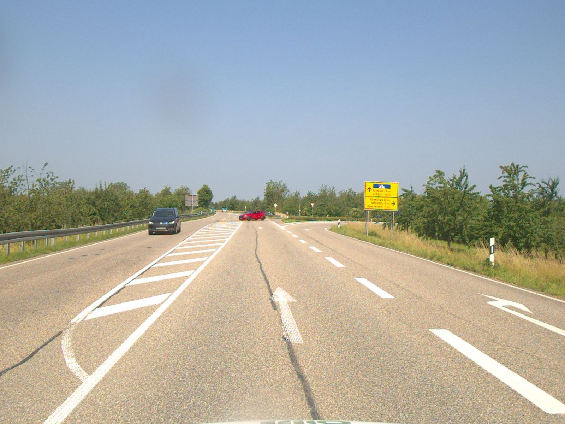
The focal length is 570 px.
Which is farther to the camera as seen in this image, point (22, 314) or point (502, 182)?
point (502, 182)

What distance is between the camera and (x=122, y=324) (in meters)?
7.95

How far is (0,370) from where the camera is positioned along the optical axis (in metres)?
5.58

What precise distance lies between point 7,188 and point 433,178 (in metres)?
33.5

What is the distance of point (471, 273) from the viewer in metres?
17.1

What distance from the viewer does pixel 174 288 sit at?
37.9 ft

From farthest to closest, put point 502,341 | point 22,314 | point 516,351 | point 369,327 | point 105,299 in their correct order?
point 105,299, point 22,314, point 369,327, point 502,341, point 516,351

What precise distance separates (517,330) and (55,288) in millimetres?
8717

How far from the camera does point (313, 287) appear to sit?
1213 cm

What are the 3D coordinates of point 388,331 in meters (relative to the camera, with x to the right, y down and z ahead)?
(1.45, 1.55, 7.78)

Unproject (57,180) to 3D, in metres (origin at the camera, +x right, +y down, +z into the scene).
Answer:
(-15.94, -2.16, 40.19)

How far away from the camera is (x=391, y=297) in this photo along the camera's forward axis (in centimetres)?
1103

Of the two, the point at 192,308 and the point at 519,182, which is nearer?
the point at 192,308

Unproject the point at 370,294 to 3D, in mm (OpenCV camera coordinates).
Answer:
(1737, 1551, 11229)

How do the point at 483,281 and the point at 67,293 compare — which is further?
the point at 483,281

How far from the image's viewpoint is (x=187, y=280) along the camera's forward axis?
13.1 metres

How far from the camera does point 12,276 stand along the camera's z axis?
13.8 metres

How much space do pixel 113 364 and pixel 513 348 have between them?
4.65 meters

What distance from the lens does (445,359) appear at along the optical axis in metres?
6.33

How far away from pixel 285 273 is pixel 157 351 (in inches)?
336

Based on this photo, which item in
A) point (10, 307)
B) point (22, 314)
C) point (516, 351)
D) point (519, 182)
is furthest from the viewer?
point (519, 182)

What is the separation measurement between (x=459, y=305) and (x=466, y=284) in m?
3.72

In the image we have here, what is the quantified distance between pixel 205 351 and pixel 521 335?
434 centimetres
